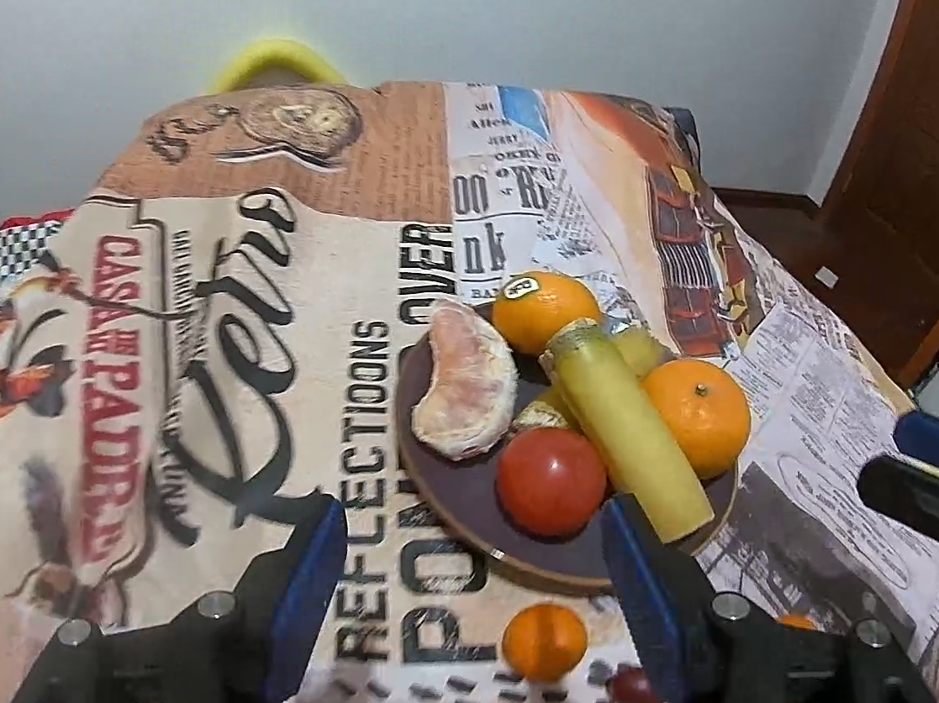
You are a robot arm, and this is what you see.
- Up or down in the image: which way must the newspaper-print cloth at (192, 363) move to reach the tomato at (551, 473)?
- Down.
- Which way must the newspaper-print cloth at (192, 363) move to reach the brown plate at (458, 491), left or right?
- Right.
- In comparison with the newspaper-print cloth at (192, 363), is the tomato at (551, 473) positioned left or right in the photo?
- Right.
